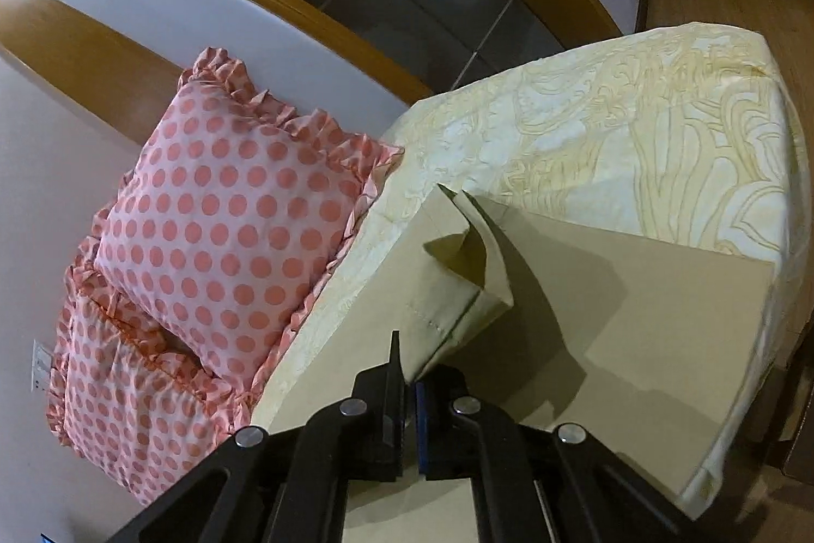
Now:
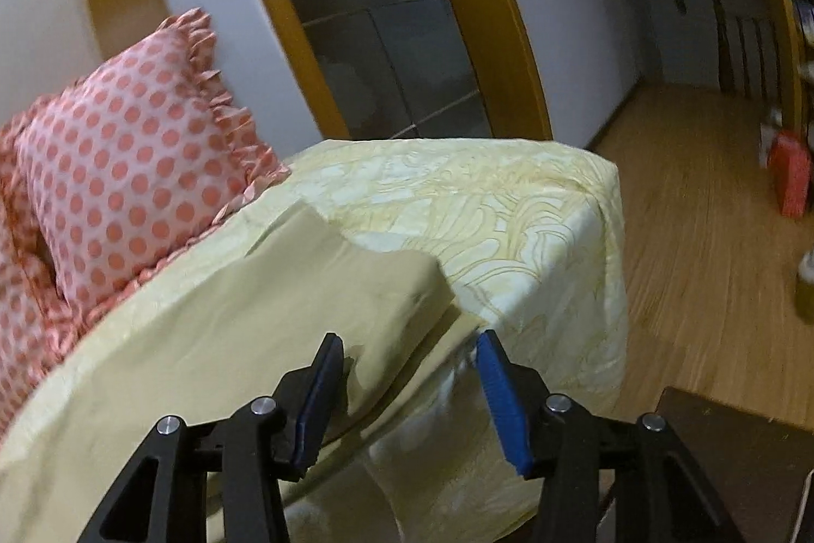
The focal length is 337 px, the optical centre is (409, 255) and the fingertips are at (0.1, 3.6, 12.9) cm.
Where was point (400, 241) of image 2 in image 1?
[628, 189]
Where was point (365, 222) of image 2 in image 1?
[556, 177]
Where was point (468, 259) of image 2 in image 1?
[715, 191]
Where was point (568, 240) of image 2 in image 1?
[783, 138]
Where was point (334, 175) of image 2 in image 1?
[461, 133]
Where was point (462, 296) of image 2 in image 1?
[738, 241]
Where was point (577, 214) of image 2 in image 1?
[774, 105]
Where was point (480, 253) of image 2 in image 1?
[724, 181]
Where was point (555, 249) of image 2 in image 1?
[782, 154]
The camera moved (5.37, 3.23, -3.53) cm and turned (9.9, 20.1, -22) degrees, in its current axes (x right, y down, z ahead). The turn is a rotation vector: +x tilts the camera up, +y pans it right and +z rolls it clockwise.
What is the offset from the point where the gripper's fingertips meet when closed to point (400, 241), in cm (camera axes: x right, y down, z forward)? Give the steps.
Same point in image 1: (628, 189)
Lens distortion: too large to triangulate
Depth by eye ≈ 19.2 cm
Right of the camera = (x - centre x) × depth / focal length = (400 - 409) × 19.2 / 337 = -0.5 cm
Down from the camera = (y - centre y) × depth / focal length = (241 - 255) × 19.2 / 337 = -0.8 cm
From the fingertips = (right, down, depth) - fingertips = (-0.5, -0.8, 19.2) - (0.1, 3.6, 12.9) = (-0.6, -4.4, 6.3) cm
Between the fingers? no
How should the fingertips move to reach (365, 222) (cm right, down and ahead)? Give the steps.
Same point in image 1: (556, 177)
Lens distortion: too large to triangulate
Depth by eye ≈ 22.9 cm
Right of the camera = (x - centre x) × depth / focal length = (365 - 409) × 22.9 / 337 = -3.0 cm
Down from the camera = (y - centre y) × depth / focal length = (222 - 255) × 22.9 / 337 = -2.2 cm
From the fingertips = (right, down, depth) - fingertips = (-3.0, -2.2, 22.9) - (0.1, 3.6, 12.9) = (-3.1, -5.8, 10.0) cm
Between the fingers? no
